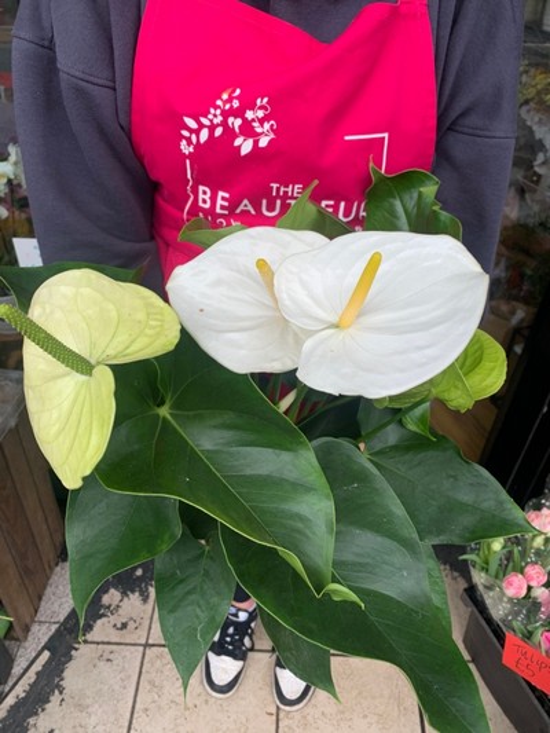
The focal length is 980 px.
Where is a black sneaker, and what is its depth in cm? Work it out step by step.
Pixel: (228, 652)
Endpoints: (213, 696), (244, 609)
Size in pixels = √((244 − 213)² + (696 − 609)²) = 92 px
Real size ≈ 21.0 cm
Distance from the camera = focal length × real size ÷ size in pixels = 980 × 21.0 ÷ 92 = 223.7 cm
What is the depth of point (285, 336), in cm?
100.6
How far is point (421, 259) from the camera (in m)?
0.932
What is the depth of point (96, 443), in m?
0.922
